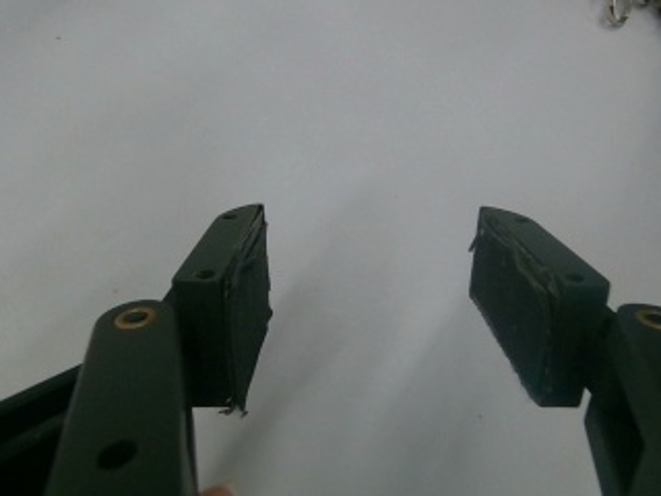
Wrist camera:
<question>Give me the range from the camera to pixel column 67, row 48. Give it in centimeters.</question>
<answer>16.4 centimeters.</answer>
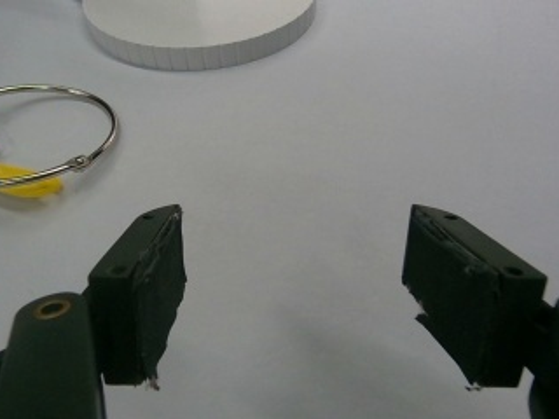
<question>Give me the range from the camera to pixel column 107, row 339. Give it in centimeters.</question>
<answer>6.8 centimeters.</answer>
